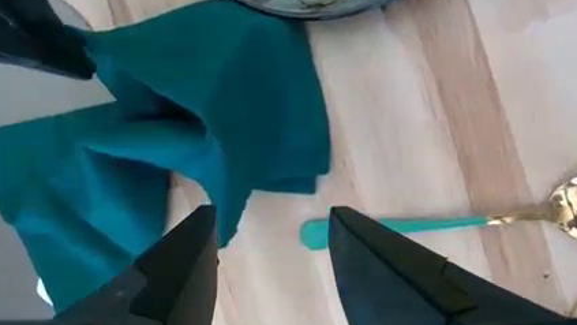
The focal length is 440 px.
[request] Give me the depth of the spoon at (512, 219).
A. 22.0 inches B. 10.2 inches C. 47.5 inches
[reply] B.
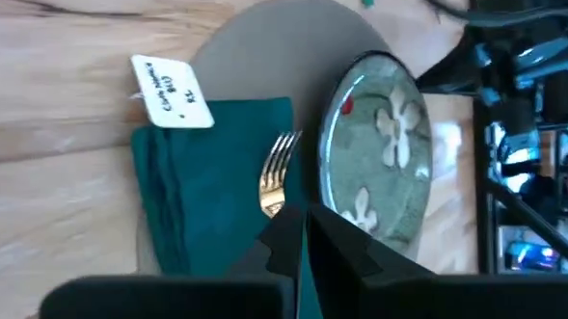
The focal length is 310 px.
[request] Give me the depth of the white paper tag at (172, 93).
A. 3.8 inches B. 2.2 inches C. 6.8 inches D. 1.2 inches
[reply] C.
